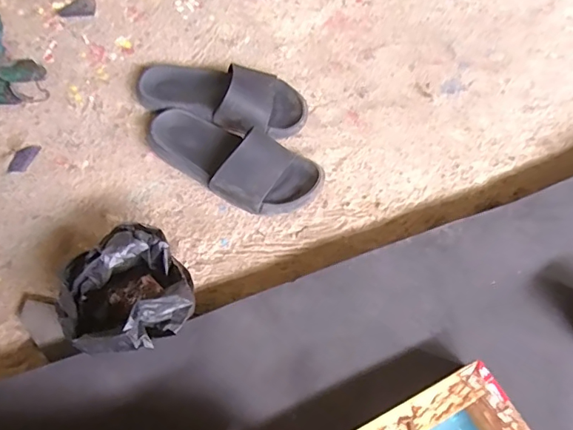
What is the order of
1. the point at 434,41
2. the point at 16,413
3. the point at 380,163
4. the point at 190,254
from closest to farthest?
the point at 16,413 → the point at 190,254 → the point at 380,163 → the point at 434,41

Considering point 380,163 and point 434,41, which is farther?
point 434,41

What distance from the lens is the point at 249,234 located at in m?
0.688

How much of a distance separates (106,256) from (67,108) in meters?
0.351

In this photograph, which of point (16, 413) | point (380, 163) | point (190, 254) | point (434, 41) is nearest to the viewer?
point (16, 413)

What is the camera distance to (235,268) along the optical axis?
0.665 meters

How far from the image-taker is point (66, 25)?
0.867 metres

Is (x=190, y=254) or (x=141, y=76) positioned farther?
(x=141, y=76)

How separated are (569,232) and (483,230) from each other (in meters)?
0.115

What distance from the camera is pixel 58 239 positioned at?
0.665 metres

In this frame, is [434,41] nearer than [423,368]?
No

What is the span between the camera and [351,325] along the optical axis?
23.02 inches

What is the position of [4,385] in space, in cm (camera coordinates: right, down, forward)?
(-33.7, 20.4, 54.3)

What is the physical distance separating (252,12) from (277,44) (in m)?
0.089

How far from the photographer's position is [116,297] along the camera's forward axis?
23.64 inches

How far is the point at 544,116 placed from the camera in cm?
79.6

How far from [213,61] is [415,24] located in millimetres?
377

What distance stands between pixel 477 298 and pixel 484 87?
39.6cm

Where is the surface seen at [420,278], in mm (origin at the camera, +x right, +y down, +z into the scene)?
(170, 82, 613)

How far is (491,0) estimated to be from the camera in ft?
3.022

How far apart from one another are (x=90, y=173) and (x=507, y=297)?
61.6cm

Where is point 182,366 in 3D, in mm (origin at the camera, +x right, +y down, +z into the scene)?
(-123, 180, 549)

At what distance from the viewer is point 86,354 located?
0.553 meters
